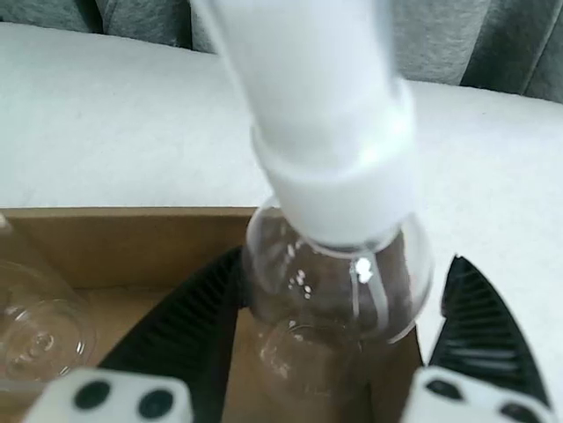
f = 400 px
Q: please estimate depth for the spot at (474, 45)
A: 269 millimeters.
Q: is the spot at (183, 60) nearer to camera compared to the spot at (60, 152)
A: No.
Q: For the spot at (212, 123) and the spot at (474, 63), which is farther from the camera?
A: The spot at (474, 63).
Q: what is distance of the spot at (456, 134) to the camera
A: 251 millimeters.
